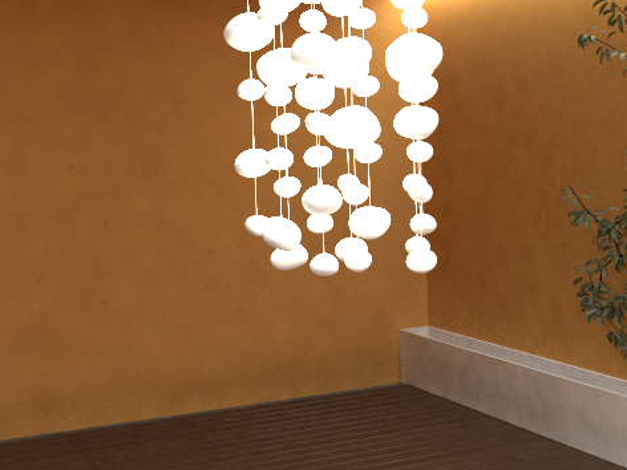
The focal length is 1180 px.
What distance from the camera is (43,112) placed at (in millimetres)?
7762

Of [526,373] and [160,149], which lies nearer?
[526,373]

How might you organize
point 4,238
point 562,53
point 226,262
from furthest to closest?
point 226,262 > point 4,238 > point 562,53

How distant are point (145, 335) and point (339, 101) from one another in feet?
7.08

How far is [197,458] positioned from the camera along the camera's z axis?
7072mm

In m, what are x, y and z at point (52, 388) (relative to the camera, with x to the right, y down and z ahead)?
(-1.70, 0.99, 7.91)

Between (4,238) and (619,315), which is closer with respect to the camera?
(619,315)

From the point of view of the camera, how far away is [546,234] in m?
7.39

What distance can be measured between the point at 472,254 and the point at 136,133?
247cm

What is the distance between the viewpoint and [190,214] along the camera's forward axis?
819cm

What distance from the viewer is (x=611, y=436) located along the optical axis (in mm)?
6521

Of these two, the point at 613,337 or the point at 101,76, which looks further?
the point at 101,76

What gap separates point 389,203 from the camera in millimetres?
8775

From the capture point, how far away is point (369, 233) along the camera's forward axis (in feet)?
11.4

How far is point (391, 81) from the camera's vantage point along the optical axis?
343 inches

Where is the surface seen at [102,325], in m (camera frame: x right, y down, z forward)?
(-1.40, 0.60, 8.01)

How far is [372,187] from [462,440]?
2.27 meters

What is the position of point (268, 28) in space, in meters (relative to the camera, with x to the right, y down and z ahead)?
(-0.13, -0.59, 3.36)

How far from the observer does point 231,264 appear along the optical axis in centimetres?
833

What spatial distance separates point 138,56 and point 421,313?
113 inches

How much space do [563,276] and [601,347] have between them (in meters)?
0.52

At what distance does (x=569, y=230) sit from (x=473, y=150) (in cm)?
122

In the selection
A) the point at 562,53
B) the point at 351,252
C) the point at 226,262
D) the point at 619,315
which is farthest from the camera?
the point at 226,262
